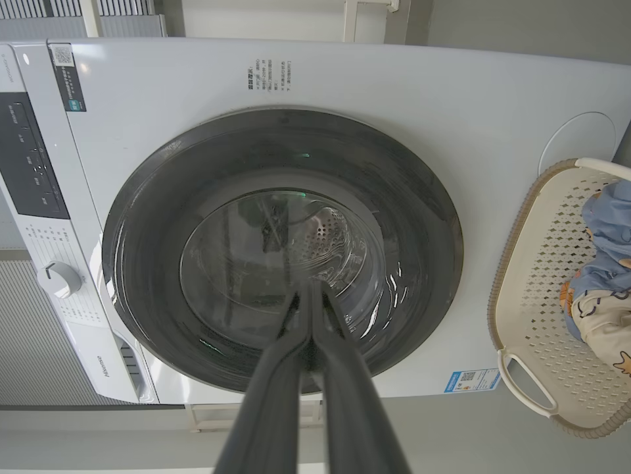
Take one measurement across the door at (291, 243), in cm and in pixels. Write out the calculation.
Real span: about 43.3 cm
Edges: (104, 270), (458, 221)
Apparent span = sqrt((458 - 104)^2 + (270 - 221)^2) = 357 px
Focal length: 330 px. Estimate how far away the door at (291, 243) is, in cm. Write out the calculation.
Distance = focal length * real span / apparent span = 330 * 43.3 / 357 = 40.0 cm
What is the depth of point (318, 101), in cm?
34.6
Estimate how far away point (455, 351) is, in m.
0.559
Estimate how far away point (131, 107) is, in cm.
34.2
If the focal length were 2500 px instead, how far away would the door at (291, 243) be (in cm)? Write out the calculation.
Distance = focal length * real span / apparent span = 2500 * 43.3 / 357 = 303.2 cm
